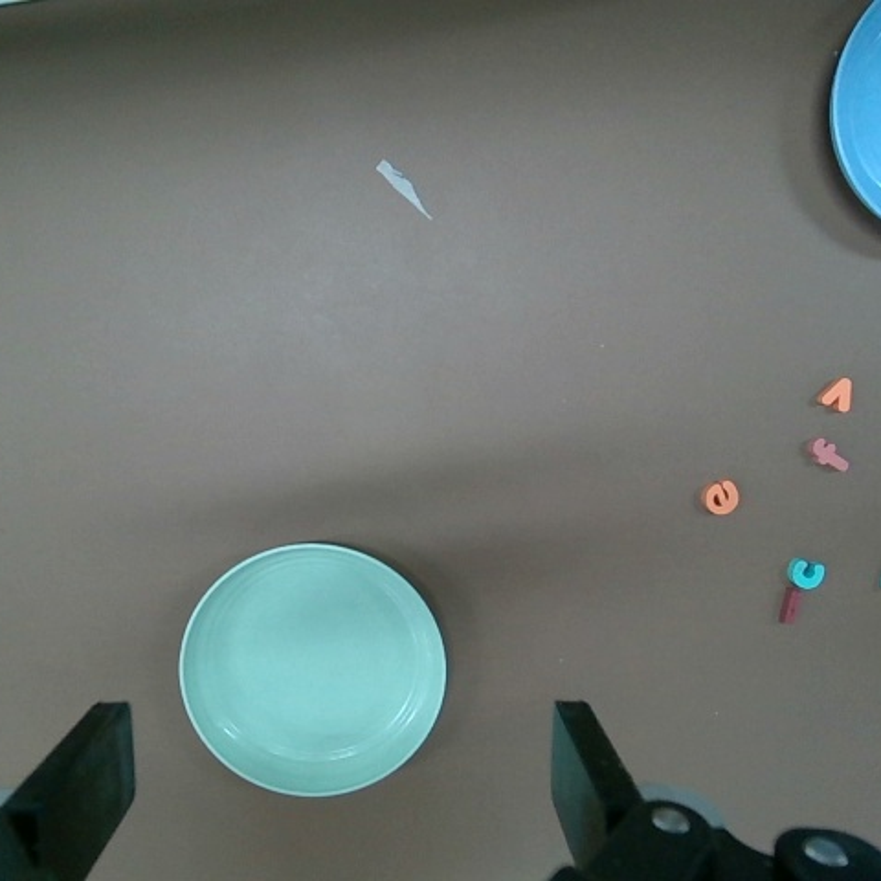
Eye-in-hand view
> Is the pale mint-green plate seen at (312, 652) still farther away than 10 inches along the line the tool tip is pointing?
yes
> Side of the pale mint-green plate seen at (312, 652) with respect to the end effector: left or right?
left
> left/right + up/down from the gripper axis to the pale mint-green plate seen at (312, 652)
left: 1.9 inches, then down: 5.0 inches
